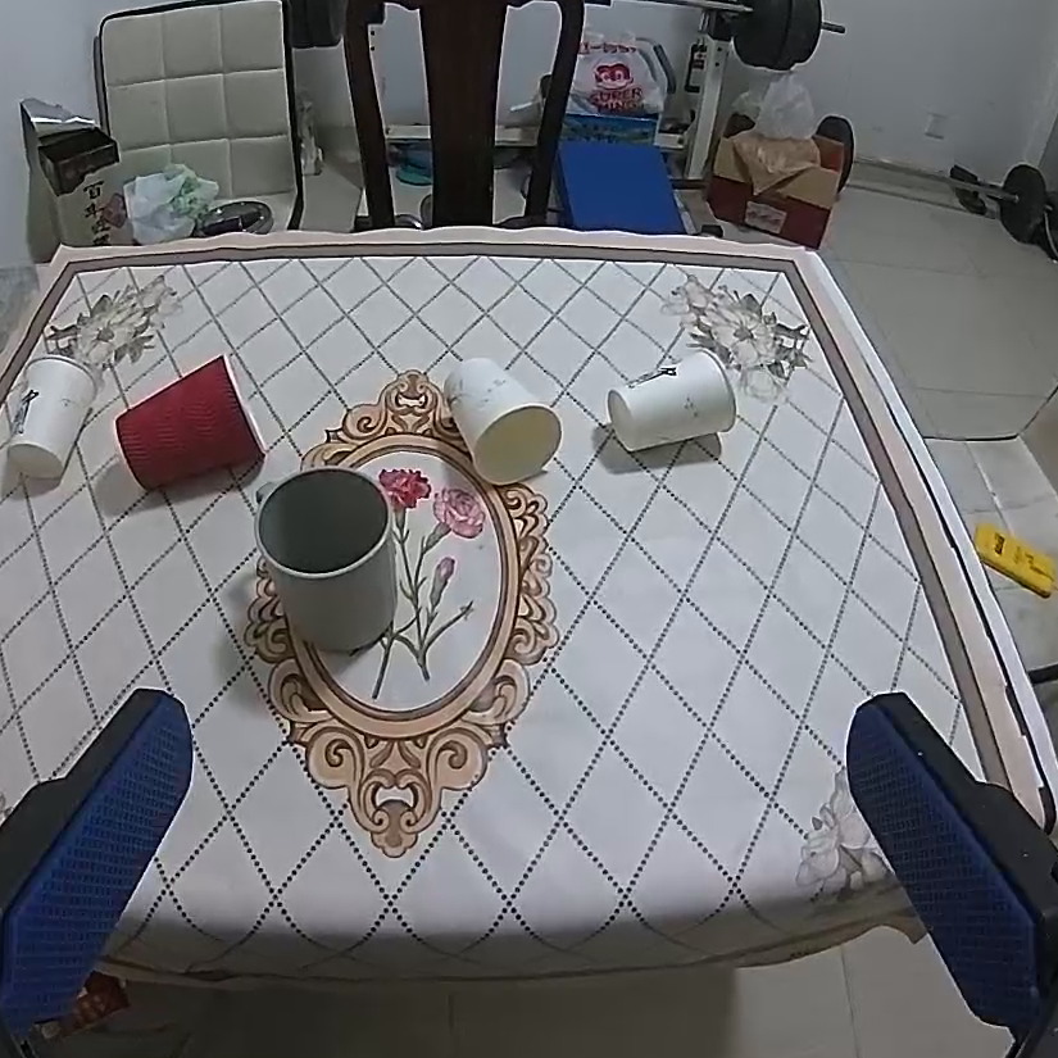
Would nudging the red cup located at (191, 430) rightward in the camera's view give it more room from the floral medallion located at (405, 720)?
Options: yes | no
no
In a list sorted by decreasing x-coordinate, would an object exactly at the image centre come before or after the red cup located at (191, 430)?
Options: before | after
before
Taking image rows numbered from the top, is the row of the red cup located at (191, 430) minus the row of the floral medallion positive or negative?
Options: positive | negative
negative
